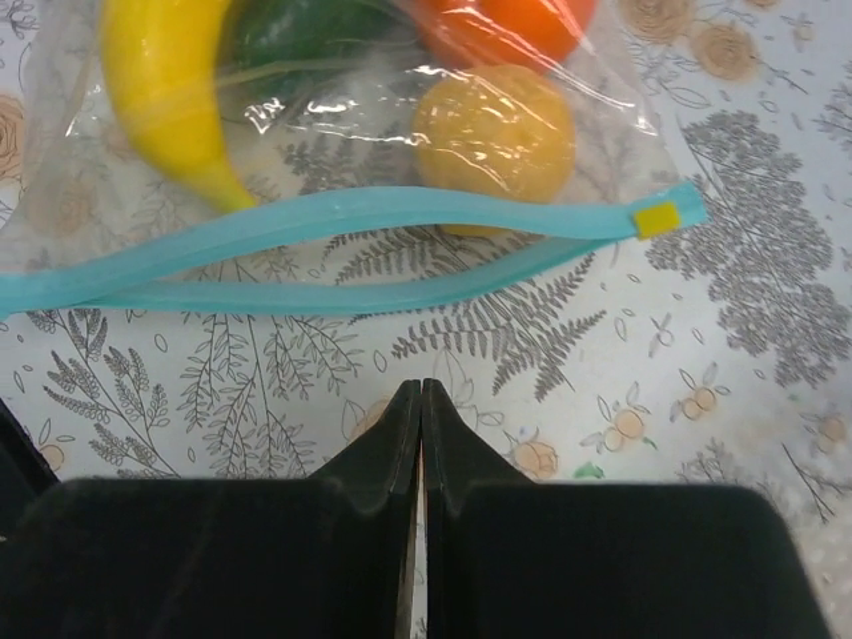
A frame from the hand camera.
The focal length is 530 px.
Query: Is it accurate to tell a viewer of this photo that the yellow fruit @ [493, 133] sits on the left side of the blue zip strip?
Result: no
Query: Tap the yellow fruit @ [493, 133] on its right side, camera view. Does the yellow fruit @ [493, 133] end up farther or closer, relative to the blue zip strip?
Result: closer
